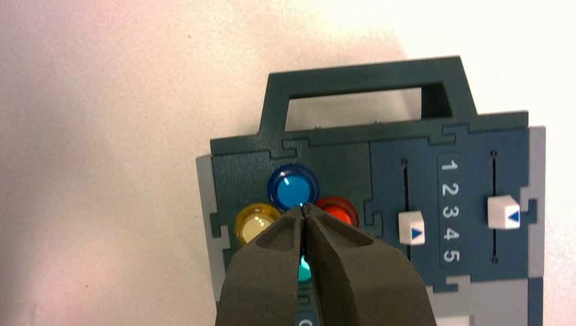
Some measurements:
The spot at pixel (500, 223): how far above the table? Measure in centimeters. Around 9.8 cm
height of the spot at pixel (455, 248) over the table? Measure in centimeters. Around 8.7 cm
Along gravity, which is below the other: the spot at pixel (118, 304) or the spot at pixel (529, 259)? The spot at pixel (118, 304)
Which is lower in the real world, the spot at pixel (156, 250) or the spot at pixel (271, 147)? The spot at pixel (156, 250)
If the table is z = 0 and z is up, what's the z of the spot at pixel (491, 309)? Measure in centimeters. Around 8.6 cm
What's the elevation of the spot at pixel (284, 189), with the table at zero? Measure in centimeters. Around 9.4 cm
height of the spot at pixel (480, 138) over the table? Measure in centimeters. Around 8.7 cm
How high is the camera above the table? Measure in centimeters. Around 26.7 cm
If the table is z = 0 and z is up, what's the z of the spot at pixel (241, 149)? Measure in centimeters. Around 8.6 cm
